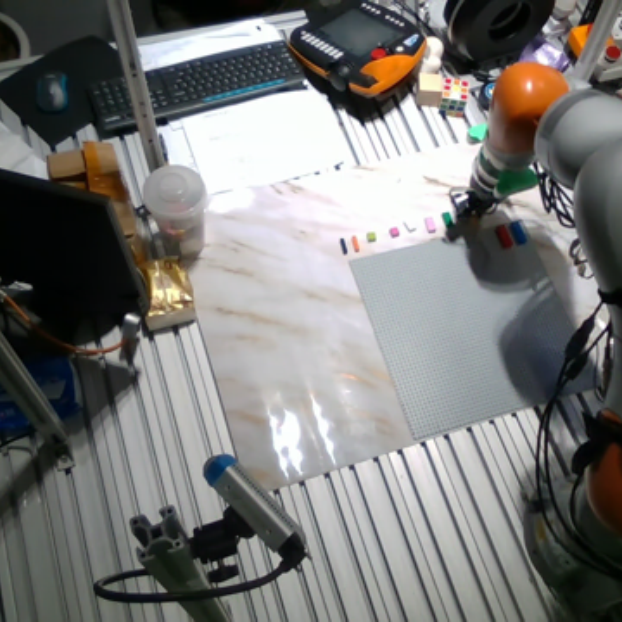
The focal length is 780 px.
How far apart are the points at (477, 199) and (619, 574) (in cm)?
71.7
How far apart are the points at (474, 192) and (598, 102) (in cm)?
45.6
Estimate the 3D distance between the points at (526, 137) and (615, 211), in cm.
39.9
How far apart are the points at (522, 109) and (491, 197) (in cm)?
28.8
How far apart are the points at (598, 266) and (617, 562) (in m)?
0.474
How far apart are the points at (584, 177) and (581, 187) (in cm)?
1.2
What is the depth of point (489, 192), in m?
1.452
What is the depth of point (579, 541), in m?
1.161
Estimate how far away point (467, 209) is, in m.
1.548
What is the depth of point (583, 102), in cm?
105.2
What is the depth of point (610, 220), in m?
0.879
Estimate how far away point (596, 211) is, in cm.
88.7
